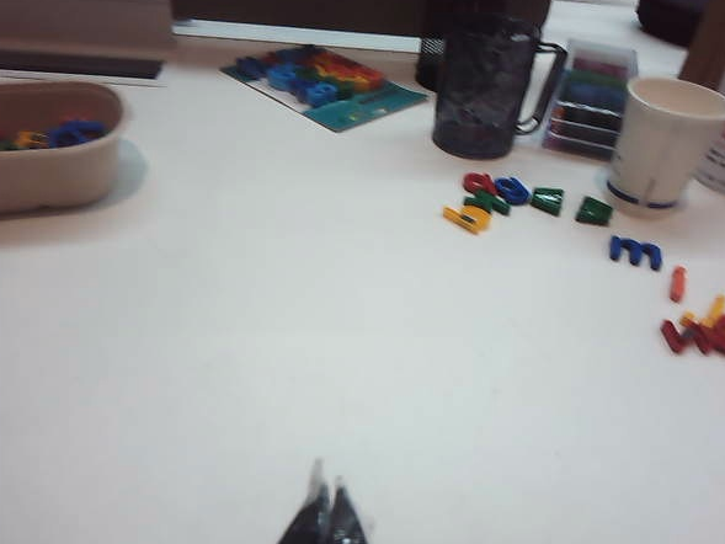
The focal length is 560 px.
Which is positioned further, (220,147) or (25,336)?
(220,147)

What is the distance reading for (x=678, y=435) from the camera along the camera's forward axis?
0.264 metres

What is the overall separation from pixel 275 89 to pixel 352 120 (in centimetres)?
9.5

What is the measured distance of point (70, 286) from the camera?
0.314 meters

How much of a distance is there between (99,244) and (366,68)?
0.350m

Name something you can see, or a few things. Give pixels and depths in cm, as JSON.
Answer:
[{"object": "white paper cup", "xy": [664, 140], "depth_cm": 37.5}, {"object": "letter card", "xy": [319, 81], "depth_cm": 54.8}, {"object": "dark mug", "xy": [486, 92], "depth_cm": 43.7}]

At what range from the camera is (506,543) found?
0.218 metres

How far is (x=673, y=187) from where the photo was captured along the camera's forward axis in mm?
399

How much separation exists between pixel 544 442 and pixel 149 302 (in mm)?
215

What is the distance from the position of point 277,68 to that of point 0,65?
0.259 metres

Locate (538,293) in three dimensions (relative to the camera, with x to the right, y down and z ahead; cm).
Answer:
(10.7, 1.3, 33.8)

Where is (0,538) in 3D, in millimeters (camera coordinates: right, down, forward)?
(-132, 97, 207)

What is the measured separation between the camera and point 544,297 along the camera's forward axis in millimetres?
337

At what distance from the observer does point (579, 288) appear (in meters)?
0.345

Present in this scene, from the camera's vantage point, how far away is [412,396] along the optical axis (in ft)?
0.887

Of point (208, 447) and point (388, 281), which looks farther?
point (388, 281)

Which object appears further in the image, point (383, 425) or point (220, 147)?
point (220, 147)

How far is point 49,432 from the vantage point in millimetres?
242
